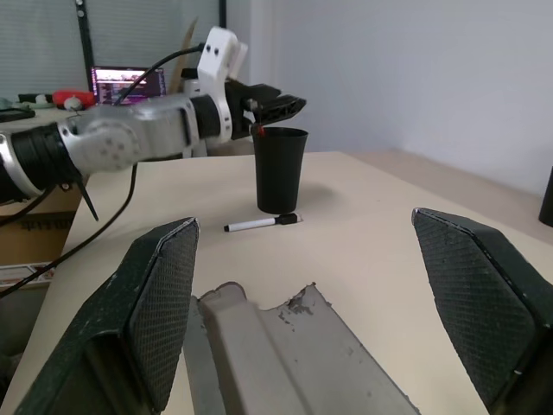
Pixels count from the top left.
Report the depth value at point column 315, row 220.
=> 50 cm.
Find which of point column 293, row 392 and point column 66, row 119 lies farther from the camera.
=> Point column 66, row 119.
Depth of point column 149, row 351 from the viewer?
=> 6 cm.
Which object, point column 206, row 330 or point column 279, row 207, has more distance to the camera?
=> Point column 279, row 207.
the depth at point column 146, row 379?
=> 6 cm.
